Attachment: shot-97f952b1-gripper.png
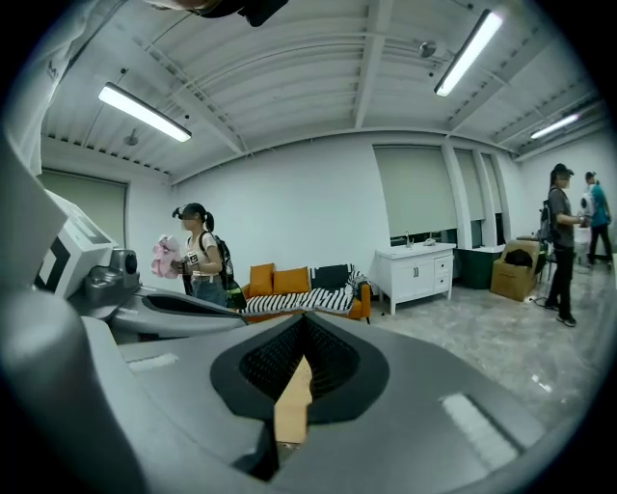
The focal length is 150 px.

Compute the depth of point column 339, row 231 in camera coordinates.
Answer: Maybe 2.14 m.
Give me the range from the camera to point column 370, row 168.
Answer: Approximately 2.03 m.
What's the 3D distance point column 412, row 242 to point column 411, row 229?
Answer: It's about 0.26 m.
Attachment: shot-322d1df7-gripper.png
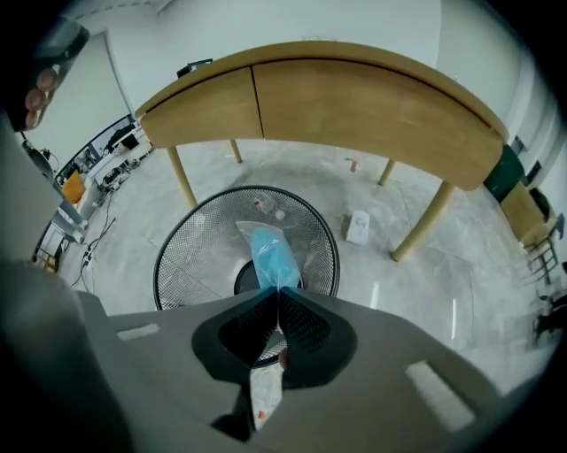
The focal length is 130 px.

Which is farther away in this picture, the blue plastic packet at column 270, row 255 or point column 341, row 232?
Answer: It would be point column 341, row 232.
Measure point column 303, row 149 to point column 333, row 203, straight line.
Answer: They're about 0.51 m apart.
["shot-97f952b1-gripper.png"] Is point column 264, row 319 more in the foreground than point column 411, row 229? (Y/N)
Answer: Y
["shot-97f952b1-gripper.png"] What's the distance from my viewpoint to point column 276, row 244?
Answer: Depth: 2.28 m.
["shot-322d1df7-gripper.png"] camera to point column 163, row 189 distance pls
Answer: About 0.72 m from the camera.
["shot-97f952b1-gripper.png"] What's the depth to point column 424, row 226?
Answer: About 2.09 m.
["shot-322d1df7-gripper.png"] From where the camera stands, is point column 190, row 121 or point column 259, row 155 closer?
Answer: That would be point column 190, row 121.
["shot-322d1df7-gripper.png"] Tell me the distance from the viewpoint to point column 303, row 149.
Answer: Depth: 0.82 m.
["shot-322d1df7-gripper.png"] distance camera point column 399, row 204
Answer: 0.51 m, roughly.
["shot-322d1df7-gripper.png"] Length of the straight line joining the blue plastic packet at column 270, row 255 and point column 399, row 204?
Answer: Around 0.69 m.
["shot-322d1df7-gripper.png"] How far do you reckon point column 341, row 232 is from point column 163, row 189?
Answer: Around 1.07 m.
